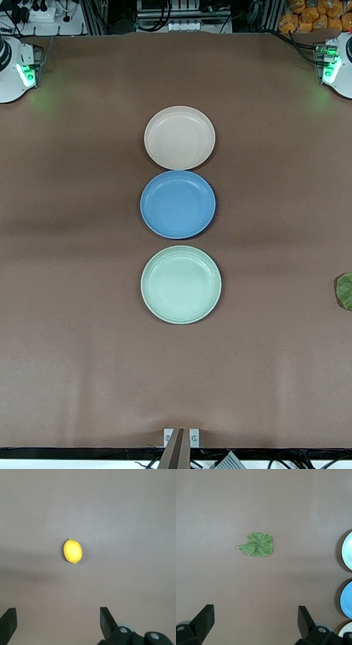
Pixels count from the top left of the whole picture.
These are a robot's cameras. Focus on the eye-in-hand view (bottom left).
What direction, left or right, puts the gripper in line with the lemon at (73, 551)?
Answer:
right
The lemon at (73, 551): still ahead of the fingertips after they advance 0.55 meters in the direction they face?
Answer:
no
